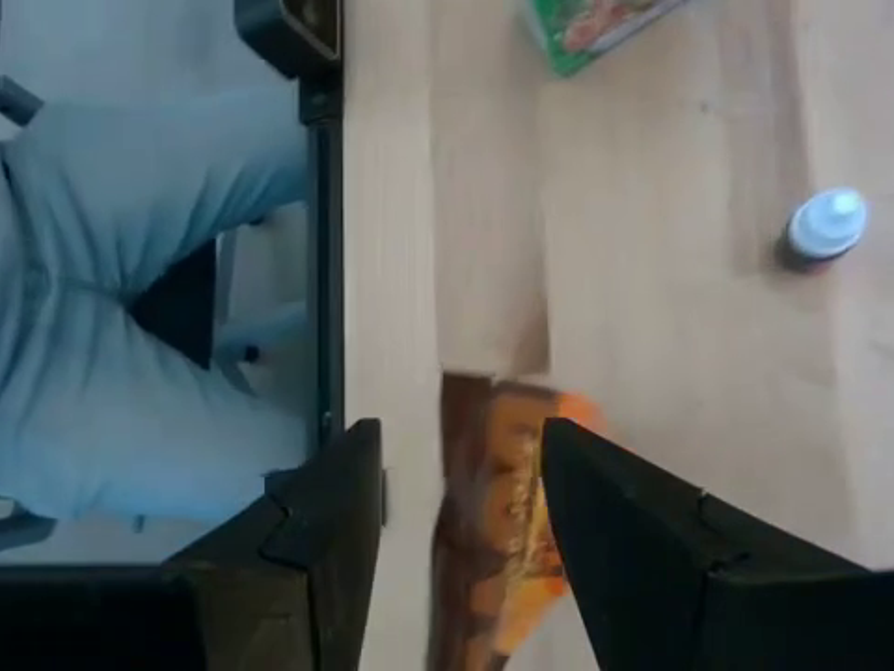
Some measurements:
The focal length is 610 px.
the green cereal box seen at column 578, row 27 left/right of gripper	right
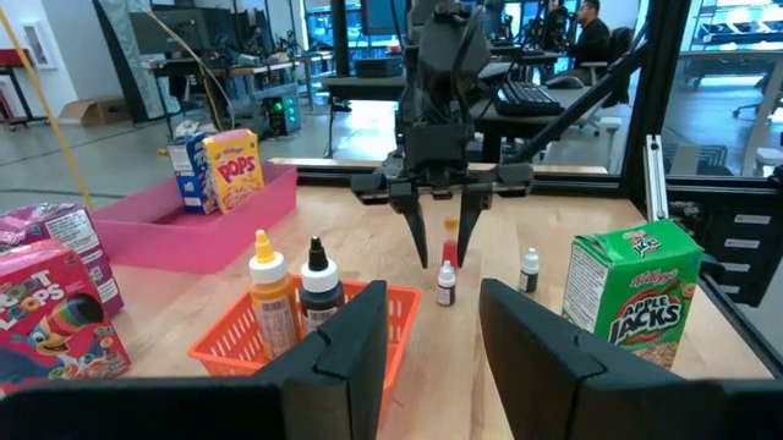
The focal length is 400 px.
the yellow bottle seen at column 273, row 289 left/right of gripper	left
